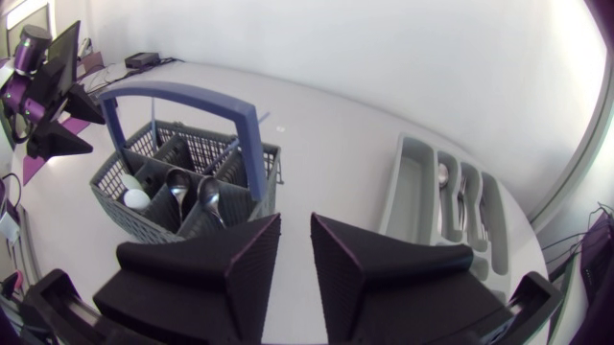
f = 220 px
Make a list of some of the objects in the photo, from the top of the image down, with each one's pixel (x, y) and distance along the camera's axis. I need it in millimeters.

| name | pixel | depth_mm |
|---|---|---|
| metal spoon | [443, 173] | 402 |
| gray cutlery tray | [415, 211] | 349 |

